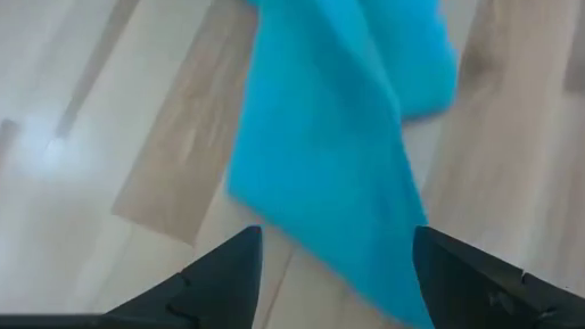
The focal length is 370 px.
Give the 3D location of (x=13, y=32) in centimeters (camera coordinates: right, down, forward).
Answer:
(-16.6, -7.8, 22.4)

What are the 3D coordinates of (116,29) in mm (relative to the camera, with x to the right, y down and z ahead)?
(-99, -76, 211)

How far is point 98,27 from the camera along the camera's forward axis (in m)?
0.214

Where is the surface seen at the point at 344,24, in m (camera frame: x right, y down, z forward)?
(0.025, -0.067, 0.177)

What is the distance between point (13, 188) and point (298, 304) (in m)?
0.158

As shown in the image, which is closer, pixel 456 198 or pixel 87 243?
pixel 456 198

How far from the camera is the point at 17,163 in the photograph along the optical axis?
0.195 metres

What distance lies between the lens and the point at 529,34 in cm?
16.8

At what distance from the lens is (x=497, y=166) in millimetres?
153

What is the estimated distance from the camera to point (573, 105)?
15.5 cm

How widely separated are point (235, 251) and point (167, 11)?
17.1cm

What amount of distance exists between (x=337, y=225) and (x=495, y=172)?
70 millimetres

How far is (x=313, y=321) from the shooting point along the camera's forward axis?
147 mm

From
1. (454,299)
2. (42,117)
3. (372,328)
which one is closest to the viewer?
(454,299)

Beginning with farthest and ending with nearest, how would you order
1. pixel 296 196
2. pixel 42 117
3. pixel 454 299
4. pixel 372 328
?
pixel 42 117 → pixel 296 196 → pixel 372 328 → pixel 454 299

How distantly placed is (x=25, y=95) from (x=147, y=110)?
0.251ft

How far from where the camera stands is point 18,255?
17.8 centimetres

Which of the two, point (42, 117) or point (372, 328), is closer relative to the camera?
point (372, 328)

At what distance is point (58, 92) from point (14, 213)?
0.221 feet

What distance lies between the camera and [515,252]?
0.465 feet

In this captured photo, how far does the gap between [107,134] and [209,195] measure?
0.066 m

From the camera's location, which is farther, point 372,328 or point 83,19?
point 83,19

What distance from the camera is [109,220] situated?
17.6cm
